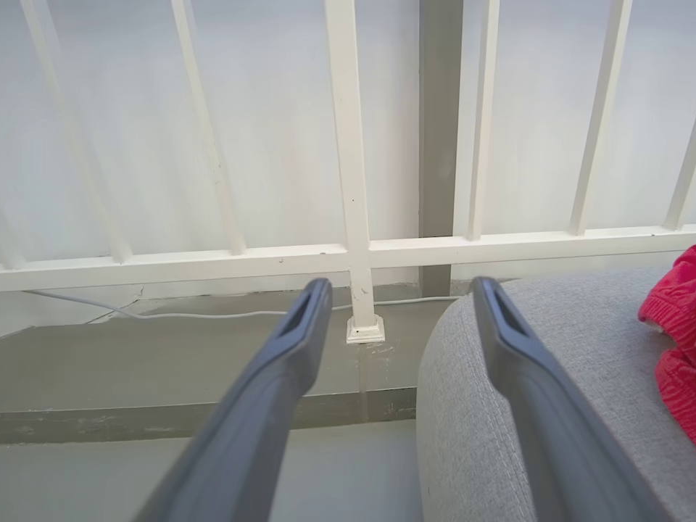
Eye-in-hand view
By my estimate, the white railing @ (x=354, y=181) is 55 cm from the camera.
By my estimate, the spot at pixel (x=497, y=110) is 73 cm from the camera.
By my estimate, the spot at pixel (x=554, y=384) is 7 cm from the camera.
